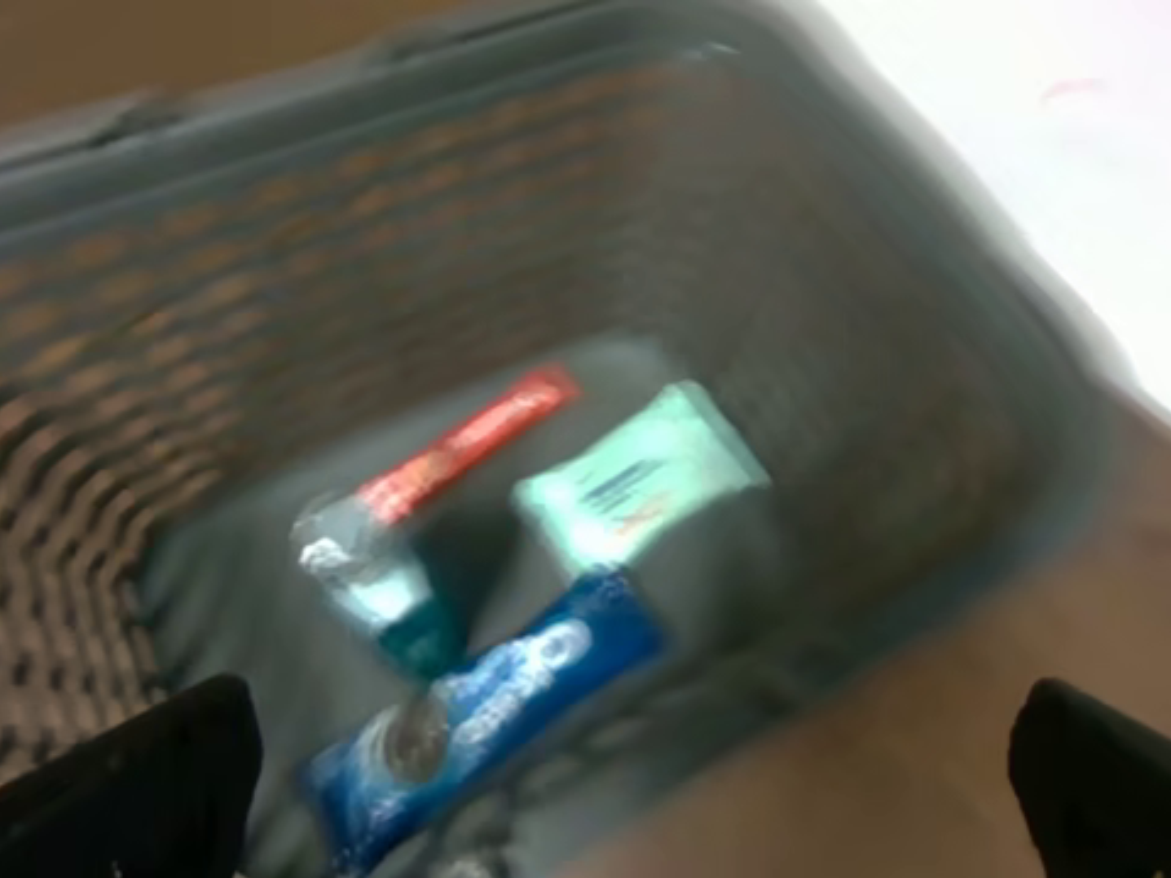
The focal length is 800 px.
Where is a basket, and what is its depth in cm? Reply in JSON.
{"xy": [187, 304], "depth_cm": 34.9}
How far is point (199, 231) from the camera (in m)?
0.326
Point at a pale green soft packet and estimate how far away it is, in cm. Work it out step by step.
Position in the image: (668, 463)
Edge pixels: (550, 543), (729, 427)
Size in pixels = sqrt((729 - 550)^2 + (543 - 427)^2) = 213 px
Actual size ≈ 13.9 cm
Distance = focal length * actual size / size in pixels = 800 * 13.9 / 213 = 52.2 cm
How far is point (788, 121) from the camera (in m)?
0.346
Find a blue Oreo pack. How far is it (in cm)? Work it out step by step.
Position in the image: (436, 742)
Edge pixels: (325, 826), (634, 594)
Size in pixels = sqrt((634 - 325)^2 + (826 - 594)^2) = 386 px
Actual size ≈ 20.0 cm
Distance = focal length * actual size / size in pixels = 800 * 20.0 / 386 = 41.5 cm
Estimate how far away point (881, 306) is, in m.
0.344
